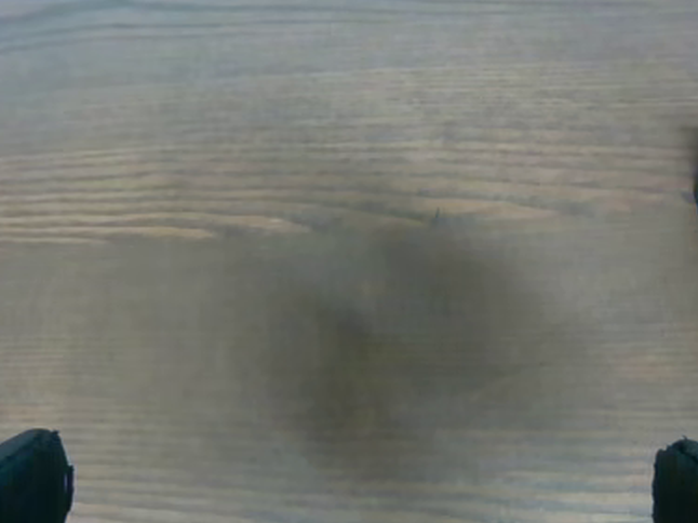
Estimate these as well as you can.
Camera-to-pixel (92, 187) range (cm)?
Around 43.1 cm.
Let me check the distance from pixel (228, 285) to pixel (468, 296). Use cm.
Around 14.9 cm.
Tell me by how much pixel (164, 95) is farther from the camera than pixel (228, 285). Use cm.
8.2 cm.
